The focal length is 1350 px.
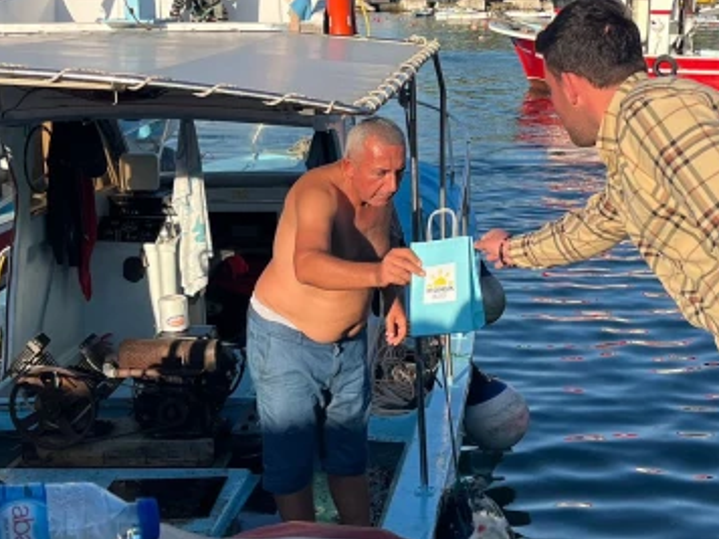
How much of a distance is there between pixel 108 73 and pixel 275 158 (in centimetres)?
700

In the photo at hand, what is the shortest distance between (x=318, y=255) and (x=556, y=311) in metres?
8.54

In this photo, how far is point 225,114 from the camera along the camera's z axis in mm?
6757

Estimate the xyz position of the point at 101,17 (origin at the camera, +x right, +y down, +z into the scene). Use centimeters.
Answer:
(-167, -165, 895)

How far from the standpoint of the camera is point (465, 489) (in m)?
7.78

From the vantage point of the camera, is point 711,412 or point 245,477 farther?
point 711,412

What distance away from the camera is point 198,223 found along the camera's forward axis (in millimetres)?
7746

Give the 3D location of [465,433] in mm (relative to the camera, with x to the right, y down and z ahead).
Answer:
(677, 1041, 8578)

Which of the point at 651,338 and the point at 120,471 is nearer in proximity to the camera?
the point at 120,471

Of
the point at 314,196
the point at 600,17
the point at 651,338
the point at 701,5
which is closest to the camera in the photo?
the point at 600,17

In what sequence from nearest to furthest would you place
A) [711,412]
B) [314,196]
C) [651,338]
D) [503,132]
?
1. [314,196]
2. [711,412]
3. [651,338]
4. [503,132]

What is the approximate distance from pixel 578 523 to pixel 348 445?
3277 mm

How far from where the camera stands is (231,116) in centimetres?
675

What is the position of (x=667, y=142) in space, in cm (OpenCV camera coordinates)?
(79, -33, 341)

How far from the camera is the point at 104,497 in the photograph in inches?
112

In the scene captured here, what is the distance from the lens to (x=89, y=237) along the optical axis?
8.09 m

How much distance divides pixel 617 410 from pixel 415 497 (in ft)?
14.9

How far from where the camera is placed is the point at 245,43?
7197 millimetres

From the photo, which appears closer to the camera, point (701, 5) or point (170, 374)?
point (170, 374)

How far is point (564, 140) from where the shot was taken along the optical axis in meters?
26.2

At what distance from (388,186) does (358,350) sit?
729mm

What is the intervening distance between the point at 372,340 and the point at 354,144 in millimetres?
1906

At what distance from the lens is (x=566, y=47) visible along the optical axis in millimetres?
3645
